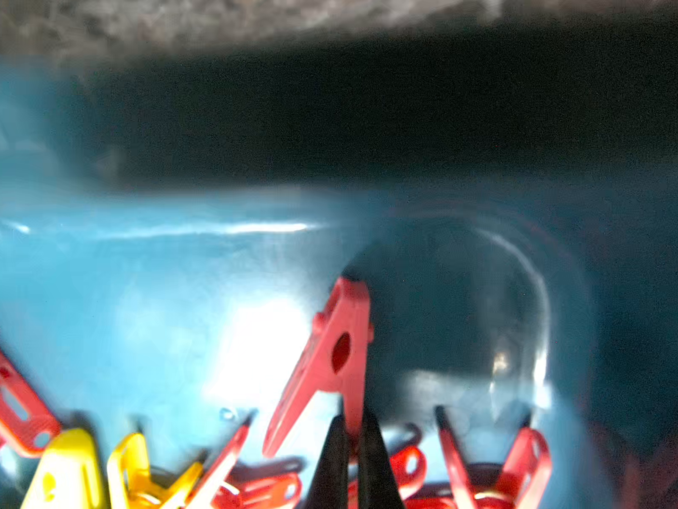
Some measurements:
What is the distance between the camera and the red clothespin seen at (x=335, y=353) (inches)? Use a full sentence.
By my estimate, the red clothespin seen at (x=335, y=353) is 3.0 inches from the camera.
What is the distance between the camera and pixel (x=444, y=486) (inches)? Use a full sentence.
By my estimate, pixel (x=444, y=486) is 3.9 inches from the camera.
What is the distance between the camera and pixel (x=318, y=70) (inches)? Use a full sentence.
By my estimate, pixel (x=318, y=70) is 2.8 inches from the camera.
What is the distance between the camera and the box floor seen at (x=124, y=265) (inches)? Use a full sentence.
By my estimate, the box floor seen at (x=124, y=265) is 3.6 inches from the camera.
